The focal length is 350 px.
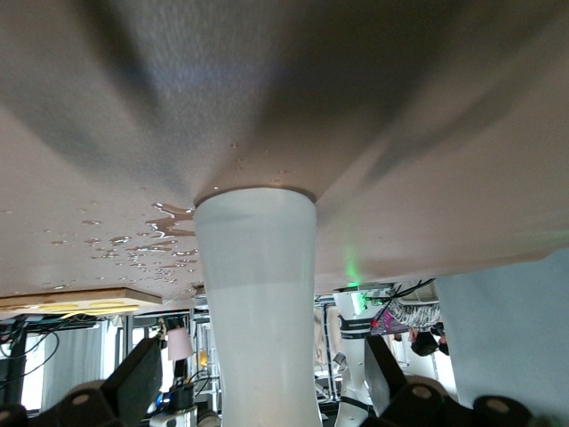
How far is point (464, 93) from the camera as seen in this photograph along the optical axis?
10.9cm

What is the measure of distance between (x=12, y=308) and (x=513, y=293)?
1787mm

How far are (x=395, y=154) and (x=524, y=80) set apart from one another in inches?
2.15

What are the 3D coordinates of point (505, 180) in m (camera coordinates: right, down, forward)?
(0.129, -0.021, 0.202)

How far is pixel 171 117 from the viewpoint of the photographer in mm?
107

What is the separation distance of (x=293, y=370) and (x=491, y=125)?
13.5 cm

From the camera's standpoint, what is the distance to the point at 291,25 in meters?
0.08

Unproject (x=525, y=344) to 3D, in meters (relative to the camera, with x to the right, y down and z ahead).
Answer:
(1.040, 0.564, 1.481)

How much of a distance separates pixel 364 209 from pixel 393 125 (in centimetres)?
11.3

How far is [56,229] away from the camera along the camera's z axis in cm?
21.0

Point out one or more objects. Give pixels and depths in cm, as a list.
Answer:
- bottle (259, 303): 16.4 cm

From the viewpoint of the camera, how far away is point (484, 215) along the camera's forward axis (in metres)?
0.29

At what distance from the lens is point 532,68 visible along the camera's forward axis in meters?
0.10

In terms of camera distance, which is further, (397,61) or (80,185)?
(80,185)

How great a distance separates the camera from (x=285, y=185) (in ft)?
0.58

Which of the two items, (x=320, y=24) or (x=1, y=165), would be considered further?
(x=1, y=165)

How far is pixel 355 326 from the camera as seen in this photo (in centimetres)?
125.9

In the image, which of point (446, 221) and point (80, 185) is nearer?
point (80, 185)
